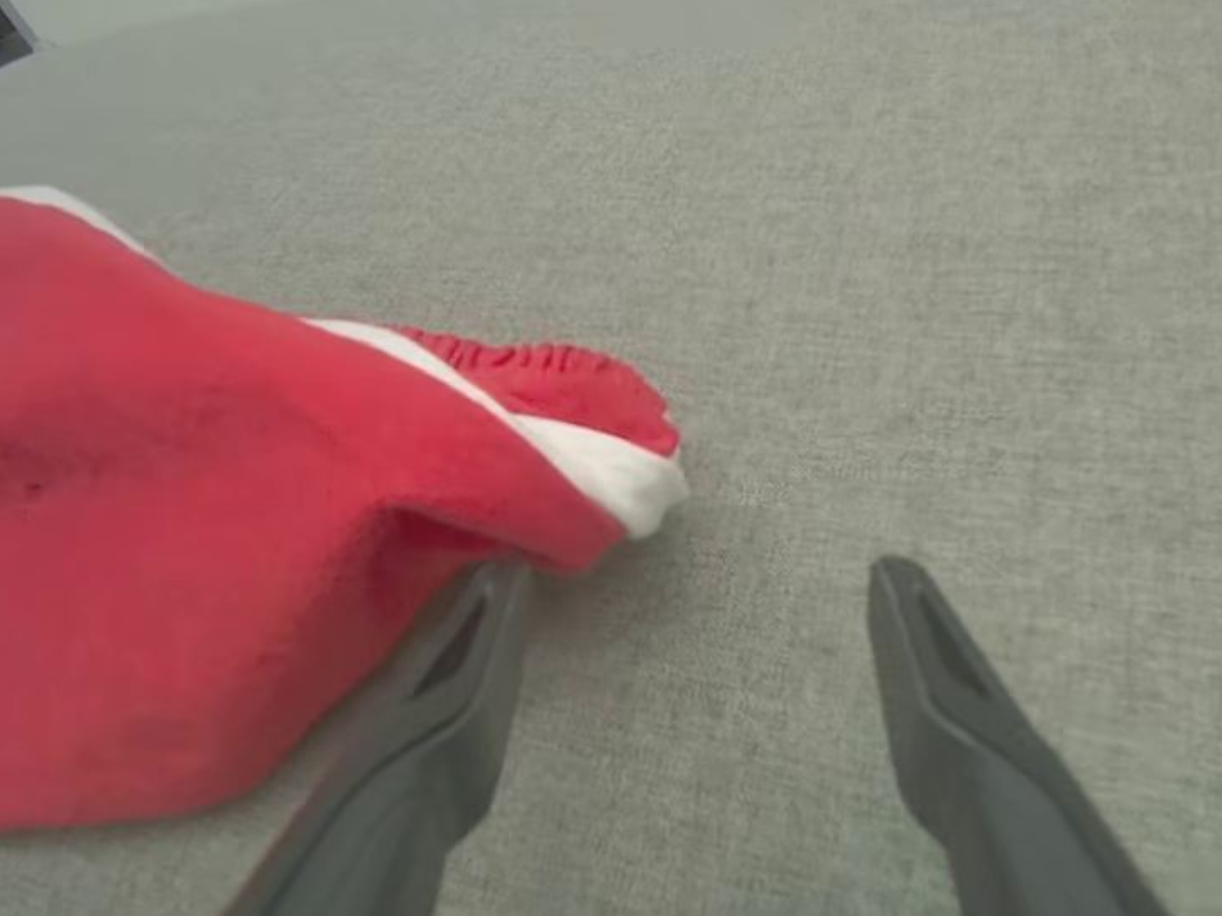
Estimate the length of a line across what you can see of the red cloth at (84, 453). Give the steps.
Real size ≈ 10.2 cm
Edges: (59, 212), (124, 818)
Size in pixels = √((124 − 59)² + (818 − 212)²) = 609 px
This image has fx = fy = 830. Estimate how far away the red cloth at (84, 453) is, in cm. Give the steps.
Distance from the camera = focal length × real size / size in pixels = 830 × 10.2 / 609 = 13.9 cm
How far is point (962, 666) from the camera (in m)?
0.090
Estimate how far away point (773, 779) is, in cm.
12.2
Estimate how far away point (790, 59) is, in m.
0.238
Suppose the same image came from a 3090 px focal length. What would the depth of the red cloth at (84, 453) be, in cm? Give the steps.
Distance from the camera = focal length × real size / size in pixels = 3090 × 10.2 / 609 = 51.8 cm
